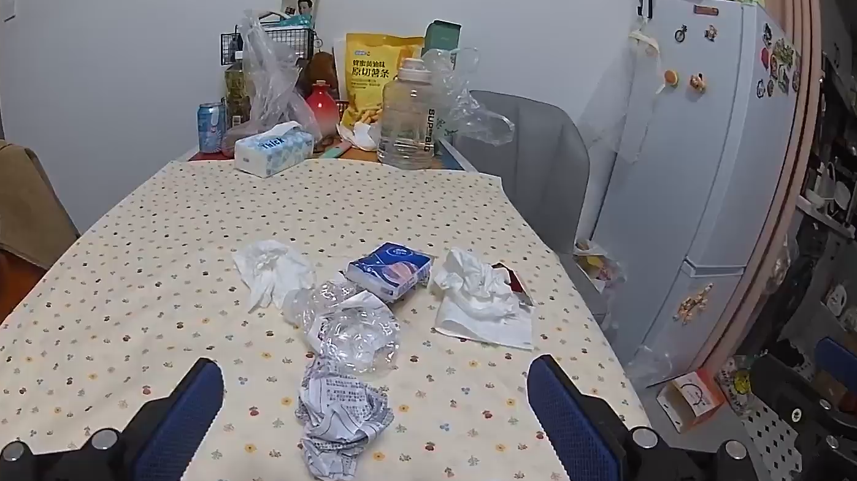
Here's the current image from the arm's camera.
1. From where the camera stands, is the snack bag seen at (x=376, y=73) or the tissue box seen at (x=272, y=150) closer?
tissue box
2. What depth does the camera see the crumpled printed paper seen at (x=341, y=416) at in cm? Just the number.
20.6
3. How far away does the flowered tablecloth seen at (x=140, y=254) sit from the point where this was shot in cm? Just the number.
41.4
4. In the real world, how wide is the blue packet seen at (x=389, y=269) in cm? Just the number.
6.1
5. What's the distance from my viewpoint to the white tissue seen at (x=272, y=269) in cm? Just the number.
36.9
